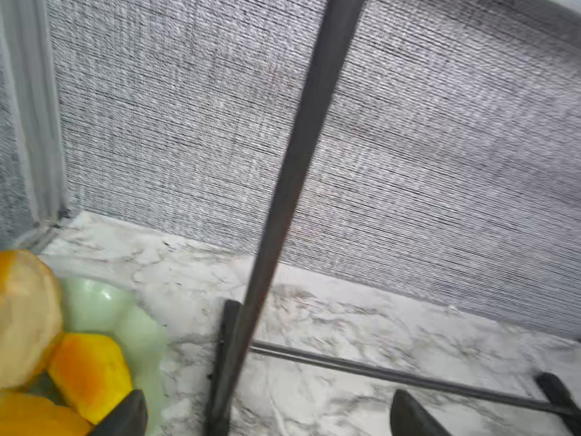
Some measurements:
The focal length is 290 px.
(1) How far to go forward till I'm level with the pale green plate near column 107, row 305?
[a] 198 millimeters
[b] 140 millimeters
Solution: a
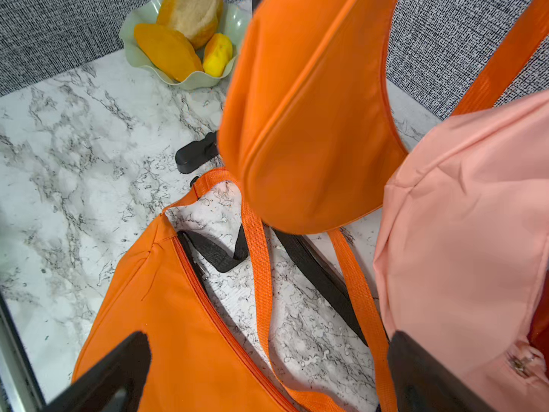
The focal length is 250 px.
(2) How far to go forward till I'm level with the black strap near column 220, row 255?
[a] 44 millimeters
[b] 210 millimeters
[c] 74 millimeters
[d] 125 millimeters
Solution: b
